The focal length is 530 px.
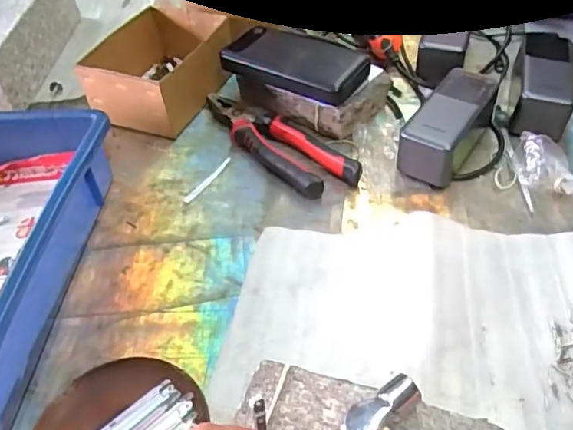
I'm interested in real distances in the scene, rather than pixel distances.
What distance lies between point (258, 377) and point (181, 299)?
0.138 metres

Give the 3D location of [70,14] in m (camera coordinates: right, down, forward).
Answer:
(-0.298, -0.276, 0.741)

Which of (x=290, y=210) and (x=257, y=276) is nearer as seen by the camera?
(x=257, y=276)

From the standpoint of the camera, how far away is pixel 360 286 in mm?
424

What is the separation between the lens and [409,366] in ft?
1.223

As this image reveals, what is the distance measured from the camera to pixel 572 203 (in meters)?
0.479

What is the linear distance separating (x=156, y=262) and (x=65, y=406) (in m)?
0.141

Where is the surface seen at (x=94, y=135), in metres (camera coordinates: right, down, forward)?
(-0.171, -0.071, 0.479)

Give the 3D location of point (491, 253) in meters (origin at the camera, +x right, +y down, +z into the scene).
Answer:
(0.170, 0.032, 0.436)

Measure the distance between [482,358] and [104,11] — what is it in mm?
699

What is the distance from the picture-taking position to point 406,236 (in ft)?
1.439

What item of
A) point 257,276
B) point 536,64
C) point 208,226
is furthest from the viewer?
point 536,64

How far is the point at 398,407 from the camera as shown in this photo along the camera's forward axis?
0.289 metres

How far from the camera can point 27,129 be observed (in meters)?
0.521

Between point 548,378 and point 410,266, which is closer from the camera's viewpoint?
point 548,378

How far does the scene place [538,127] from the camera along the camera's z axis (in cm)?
53.1

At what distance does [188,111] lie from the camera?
59.6 cm

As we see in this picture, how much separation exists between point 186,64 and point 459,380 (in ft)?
1.328

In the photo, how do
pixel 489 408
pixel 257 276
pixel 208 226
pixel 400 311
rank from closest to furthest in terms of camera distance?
pixel 489 408 → pixel 400 311 → pixel 257 276 → pixel 208 226

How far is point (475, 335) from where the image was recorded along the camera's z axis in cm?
39.0

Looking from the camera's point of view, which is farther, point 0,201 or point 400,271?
point 0,201

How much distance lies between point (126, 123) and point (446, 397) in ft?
1.434
